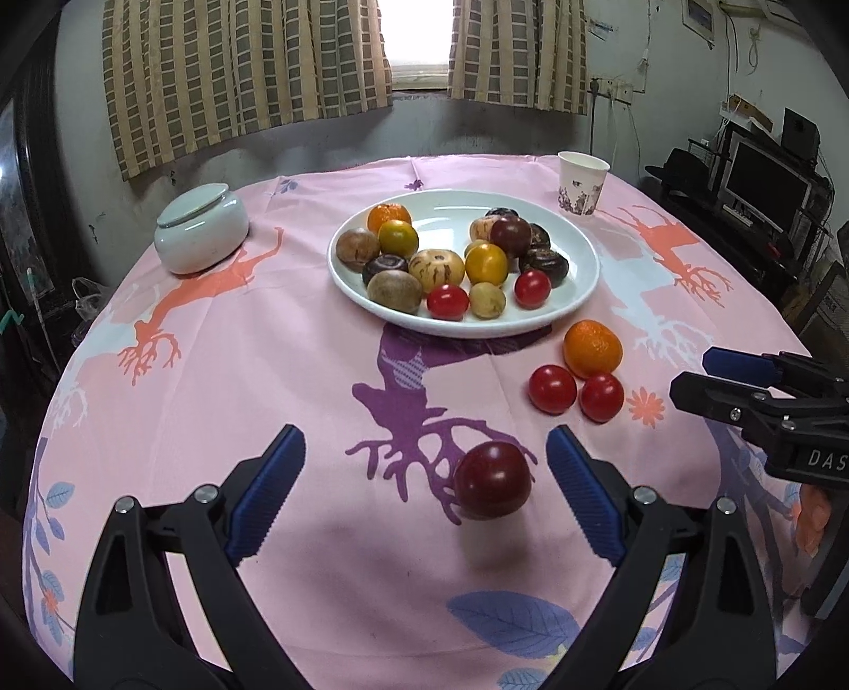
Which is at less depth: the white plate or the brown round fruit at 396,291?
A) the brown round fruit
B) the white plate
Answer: A
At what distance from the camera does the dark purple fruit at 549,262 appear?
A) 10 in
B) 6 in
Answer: A
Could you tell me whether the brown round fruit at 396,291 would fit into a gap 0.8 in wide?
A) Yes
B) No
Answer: B
